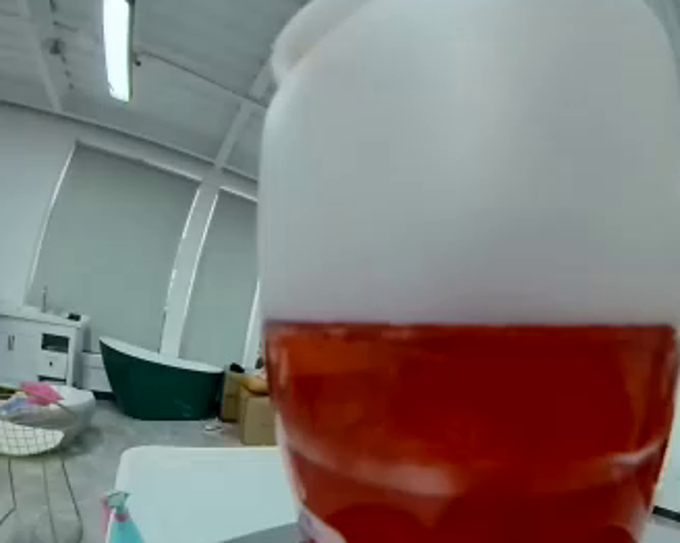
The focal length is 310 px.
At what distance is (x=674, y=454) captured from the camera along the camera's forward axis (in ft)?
4.20

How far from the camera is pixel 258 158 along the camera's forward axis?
3.80m

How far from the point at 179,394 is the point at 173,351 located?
0.71 metres

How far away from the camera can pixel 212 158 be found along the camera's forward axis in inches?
141.79

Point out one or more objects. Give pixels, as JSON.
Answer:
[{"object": "bottle", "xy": [477, 465]}]

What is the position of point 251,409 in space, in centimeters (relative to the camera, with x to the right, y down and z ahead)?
(-82.3, 113.7, 266.2)

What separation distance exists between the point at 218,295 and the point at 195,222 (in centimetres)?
84.4

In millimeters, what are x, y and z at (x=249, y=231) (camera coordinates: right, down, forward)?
(-1085, -499, 4096)

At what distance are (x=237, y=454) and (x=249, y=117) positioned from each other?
283.1cm

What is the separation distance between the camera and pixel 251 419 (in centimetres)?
265.0

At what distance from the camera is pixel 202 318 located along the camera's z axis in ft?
12.37

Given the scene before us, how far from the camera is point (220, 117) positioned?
3.14 meters

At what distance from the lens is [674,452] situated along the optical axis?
1288 millimetres

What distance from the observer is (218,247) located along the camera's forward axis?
12.853ft
